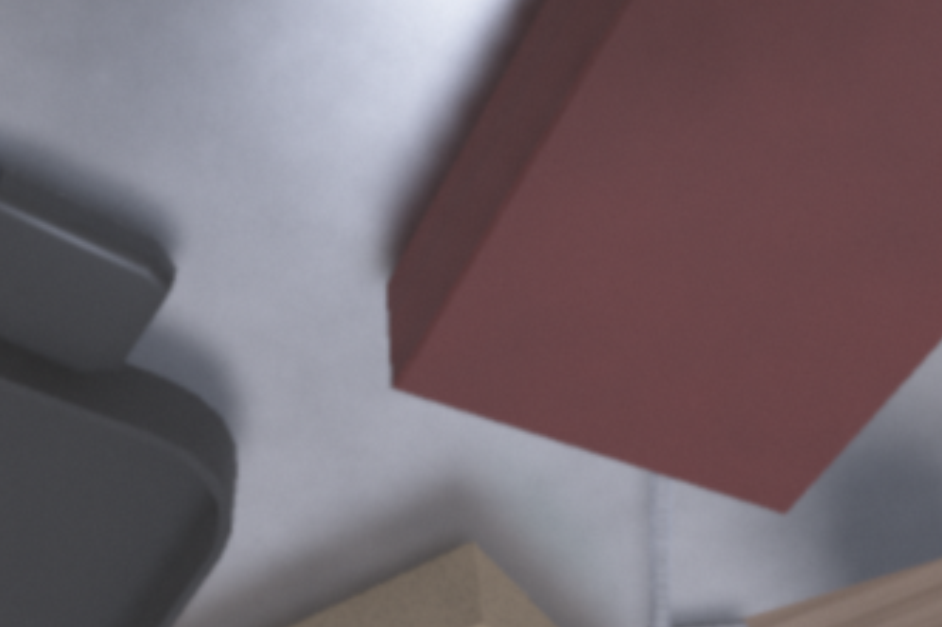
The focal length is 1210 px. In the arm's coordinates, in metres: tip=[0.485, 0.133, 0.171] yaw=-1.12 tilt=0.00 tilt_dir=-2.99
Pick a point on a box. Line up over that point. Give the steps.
Box: at (773, 80)
Going straight down, the gripper lands at: (438, 51)
Offset right in the picture ≈ 0.048 m
Offset up in the picture ≈ 0.011 m, after correcting for the viewing angle (in raw pixels, the point is below the landing spot)
Picture right, in the arm's axes = (cos(yaw), sin(yaw)) = (cos(-1.12), sin(-1.12)) = (0.436, -0.900)
Picture up, in the arm's axes = (-sin(yaw), cos(yaw)) = (0.900, 0.436)
Move = offset right × picture right + offset up × picture up = 0.048 × (0.436, -0.900) + 0.011 × (0.900, 0.436) = (0.031, -0.038) m
Goal = tip + move = (0.485, 0.133) + (0.031, -0.038) = (0.516, 0.095) m
Distance to move = √(0.031² + (-0.038)²) = 0.049 m
Lined up before the move (within 0.02 m)? 0.049 ≥ 0.02, so no
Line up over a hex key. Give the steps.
Hex key: at (665, 583)
Going straight down, the gripper lands at: (438, 51)
Offset right in the picture ≈ 0.060 m
Offset up in the picture ≈ -0.137 m
Picture right, in the arm's axes = (cos(yaw), sin(yaw)) = (cos(-1.12), sin(-1.12)) = (0.436, -0.900)
Picture up, in the arm's axes = (-sin(yaw), cos(yaw)) = (0.900, 0.436)
Move = offset right × picture right + offset up × picture up = 0.060 × (0.436, -0.900) + (-0.137) × (0.900, 0.436) = (-0.097, -0.114) m
Goal = tip + move = (0.485, 0.133) + (-0.097, -0.114) = (0.388, 0.019) m
Distance to move = √((-0.097)² + (-0.114)²) = 0.150 m
Lined up before the move (within 0.02 m)? 0.150 ≥ 0.02, so no
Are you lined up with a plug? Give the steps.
Plug: at (38, 268)
Going straight down, the gripper lands at: (438, 51)
Offset right in the picture ≈ -0.073 m
Offset up in the picture ≈ -0.041 m
Picture right, in the arm's axes = (cos(yaw), sin(yaw)) = (cos(-1.12), sin(-1.12)) = (0.436, -0.900)
Picture up, in the arm's axes = (-sin(yaw), cos(yaw)) = (0.900, 0.436)
Move = offset right × picture right + offset up × picture up = -0.073 × (0.436, -0.900) + (-0.041) × (0.900, 0.436) = (-0.069, 0.048) m
Goal = tip + move = (0.485, 0.133) + (-0.069, 0.048) = (0.416, 0.181) m
Distance to move = √((-0.069)² + 0.048²) = 0.084 m
Lined up (within 0.02 m)? 0.084 ≥ 0.02, so no
